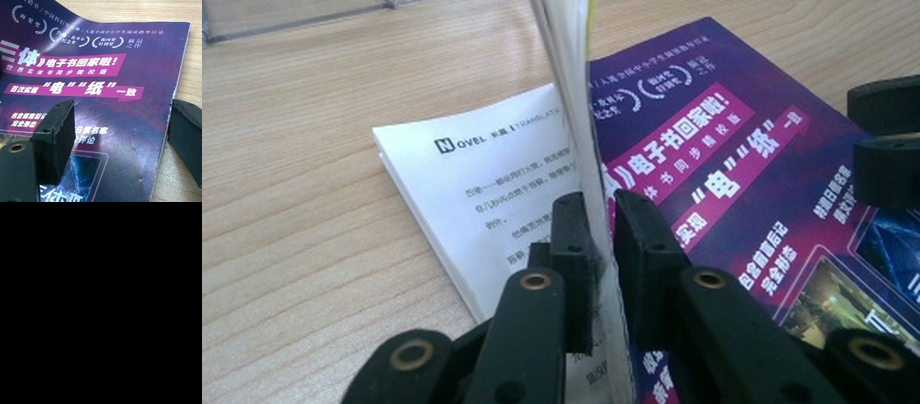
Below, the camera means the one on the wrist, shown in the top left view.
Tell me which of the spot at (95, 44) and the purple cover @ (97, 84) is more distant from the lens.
The spot at (95, 44).
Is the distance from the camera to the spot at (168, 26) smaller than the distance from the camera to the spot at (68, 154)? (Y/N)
N.
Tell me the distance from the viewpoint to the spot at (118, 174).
About 9.6 centimeters.
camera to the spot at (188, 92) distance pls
About 12.0 centimeters.
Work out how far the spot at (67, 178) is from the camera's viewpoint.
About 9.7 centimeters.
